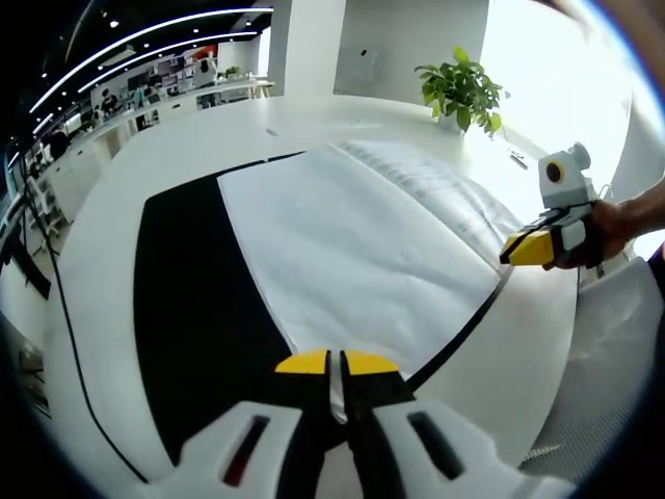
estimated 3D distance, the point at [416, 106] to the point at [370, 413] - 59.4 inches
estimated 3D distance, the point at [486, 274] to the point at [204, 101] - 180.3 inches
estimated 3D distance, the point at [264, 260] to the point at [406, 395] - 5.4 inches
the point at [204, 101] depth value - 110.1 inches
the point at [486, 274]-to-point at [416, 106] depth gap - 36.9 inches
camera depth of the point at [406, 395] - 2.5 inches
range delta the point at [275, 110] minus the point at [370, 413] - 19.4 inches
